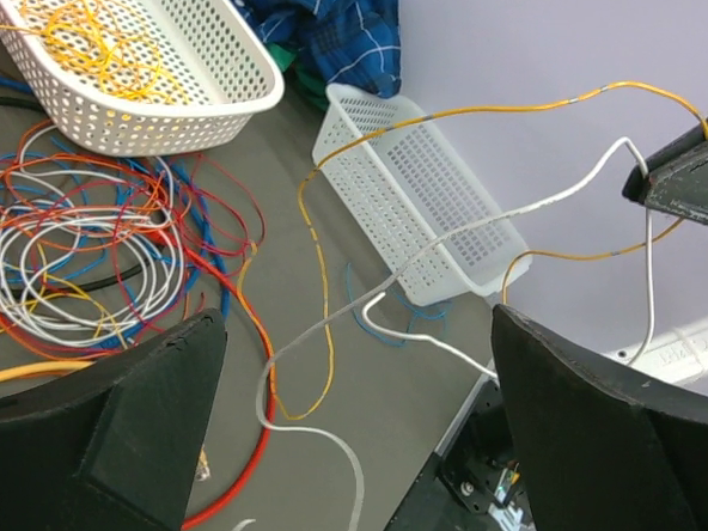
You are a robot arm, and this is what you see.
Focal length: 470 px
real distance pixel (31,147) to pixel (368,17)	495mm
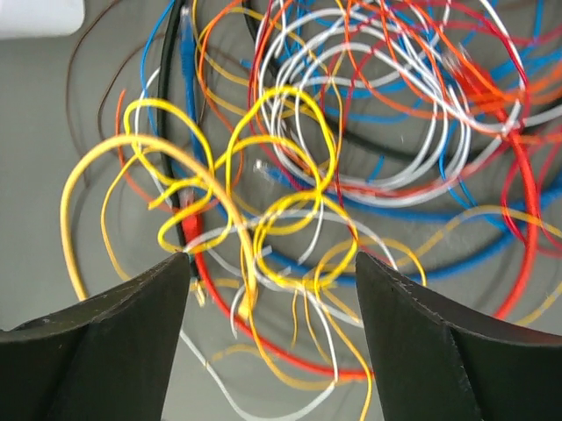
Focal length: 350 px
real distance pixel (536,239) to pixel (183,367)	293mm
